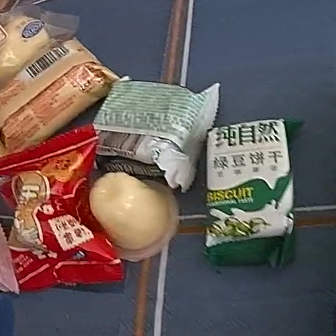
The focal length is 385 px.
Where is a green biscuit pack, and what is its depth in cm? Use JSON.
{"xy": [248, 194], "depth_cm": 17.6}
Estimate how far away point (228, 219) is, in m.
0.17
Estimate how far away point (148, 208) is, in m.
0.20
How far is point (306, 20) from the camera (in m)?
0.24
